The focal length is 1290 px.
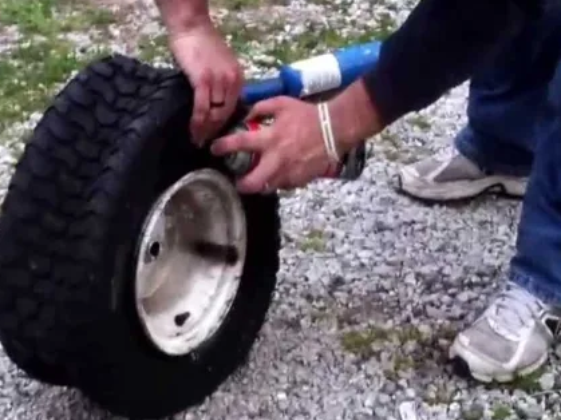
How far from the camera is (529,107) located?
3261 millimetres

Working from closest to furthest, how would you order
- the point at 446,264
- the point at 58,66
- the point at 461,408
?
1. the point at 461,408
2. the point at 446,264
3. the point at 58,66

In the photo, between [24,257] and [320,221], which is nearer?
[24,257]

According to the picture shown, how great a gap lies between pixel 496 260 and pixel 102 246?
1256mm

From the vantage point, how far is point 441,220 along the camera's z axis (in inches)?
133

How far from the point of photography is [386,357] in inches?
111

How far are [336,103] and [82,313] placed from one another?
0.58 m

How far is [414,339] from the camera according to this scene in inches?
114

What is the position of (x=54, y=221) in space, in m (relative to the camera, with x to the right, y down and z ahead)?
(-0.41, 0.02, 2.31)

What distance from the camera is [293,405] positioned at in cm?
268

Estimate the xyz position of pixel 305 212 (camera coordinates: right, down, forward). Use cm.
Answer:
(7, 1, 342)

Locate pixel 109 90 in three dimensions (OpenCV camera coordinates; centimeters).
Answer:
(-32, -22, 239)

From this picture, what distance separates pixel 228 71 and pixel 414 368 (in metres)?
0.81

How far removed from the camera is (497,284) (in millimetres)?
3113

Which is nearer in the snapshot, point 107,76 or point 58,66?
point 107,76

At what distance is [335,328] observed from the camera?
2.92 m

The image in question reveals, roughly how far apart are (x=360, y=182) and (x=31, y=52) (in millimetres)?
1394

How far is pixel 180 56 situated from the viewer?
2.45 meters

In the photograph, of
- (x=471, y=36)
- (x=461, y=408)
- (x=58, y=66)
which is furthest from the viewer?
(x=58, y=66)

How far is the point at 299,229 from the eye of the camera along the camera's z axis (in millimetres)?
3335

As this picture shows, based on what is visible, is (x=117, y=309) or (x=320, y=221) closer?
(x=117, y=309)

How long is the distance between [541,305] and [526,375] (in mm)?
152

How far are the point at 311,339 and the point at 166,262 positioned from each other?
0.42m
